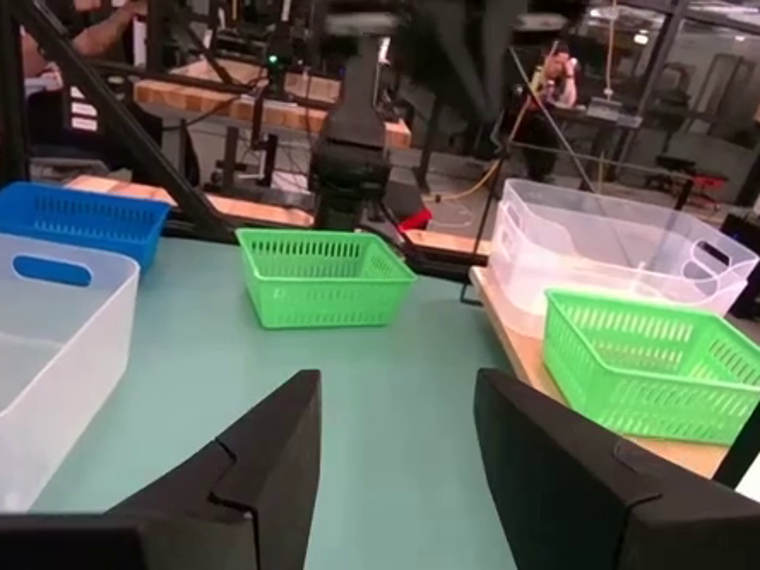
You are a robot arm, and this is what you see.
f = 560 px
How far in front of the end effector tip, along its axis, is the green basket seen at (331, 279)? 14 in ahead.
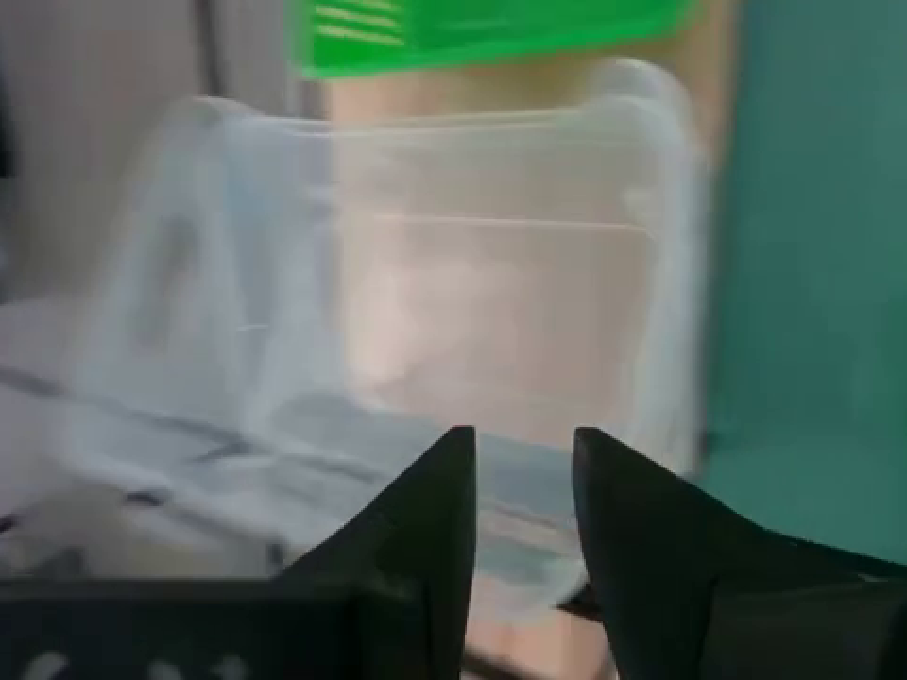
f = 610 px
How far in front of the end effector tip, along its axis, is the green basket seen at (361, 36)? 8 in ahead.
